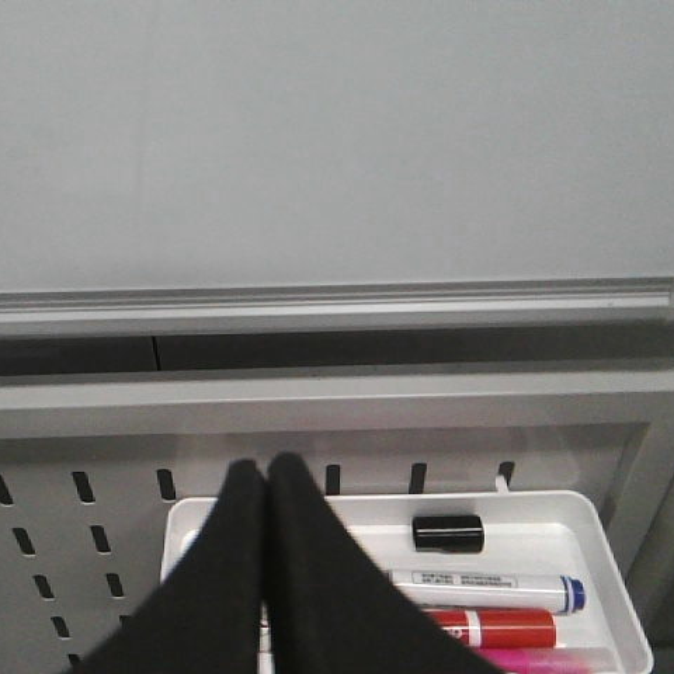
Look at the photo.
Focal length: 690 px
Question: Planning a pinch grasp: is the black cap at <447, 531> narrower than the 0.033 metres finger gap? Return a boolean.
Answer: true

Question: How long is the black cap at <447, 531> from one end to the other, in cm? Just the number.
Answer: 3.5

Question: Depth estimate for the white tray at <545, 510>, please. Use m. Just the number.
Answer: 0.358

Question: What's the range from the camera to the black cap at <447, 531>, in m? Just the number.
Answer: 0.353

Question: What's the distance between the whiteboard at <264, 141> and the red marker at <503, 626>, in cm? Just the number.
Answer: 24.1

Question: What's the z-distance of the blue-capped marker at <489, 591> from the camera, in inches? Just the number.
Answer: 12.9

